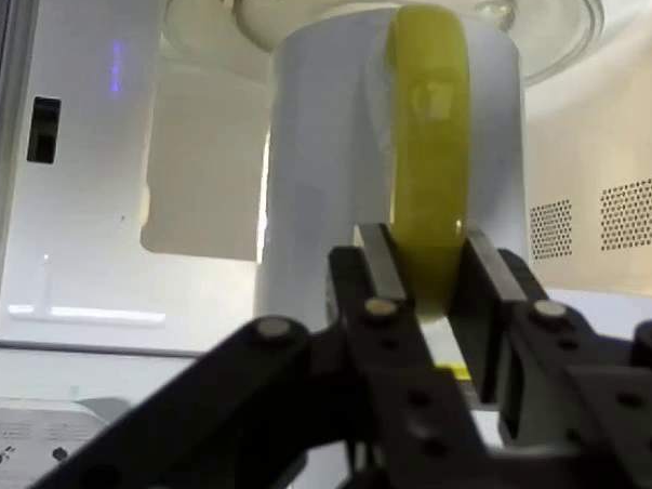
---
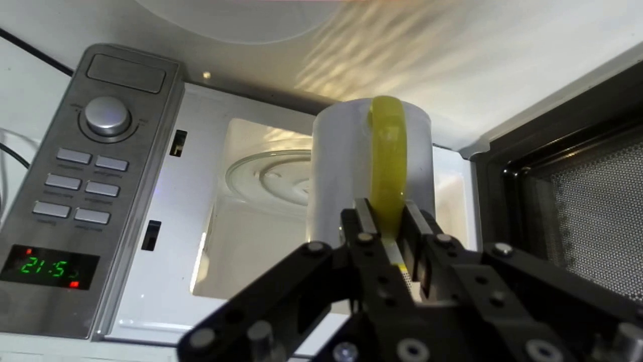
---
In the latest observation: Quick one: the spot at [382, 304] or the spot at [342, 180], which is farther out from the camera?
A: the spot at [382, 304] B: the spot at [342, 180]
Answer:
B
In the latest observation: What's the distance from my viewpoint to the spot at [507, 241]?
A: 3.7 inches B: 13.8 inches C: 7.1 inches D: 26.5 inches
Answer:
B
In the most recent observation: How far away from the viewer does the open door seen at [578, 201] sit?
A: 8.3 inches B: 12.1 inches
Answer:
B
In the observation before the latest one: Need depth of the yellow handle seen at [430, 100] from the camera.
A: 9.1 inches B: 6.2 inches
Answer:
B
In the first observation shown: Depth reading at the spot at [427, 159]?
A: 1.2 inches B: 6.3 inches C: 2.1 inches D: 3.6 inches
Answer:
B
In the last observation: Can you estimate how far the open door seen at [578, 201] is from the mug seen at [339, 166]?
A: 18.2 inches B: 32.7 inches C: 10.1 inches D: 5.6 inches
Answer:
C
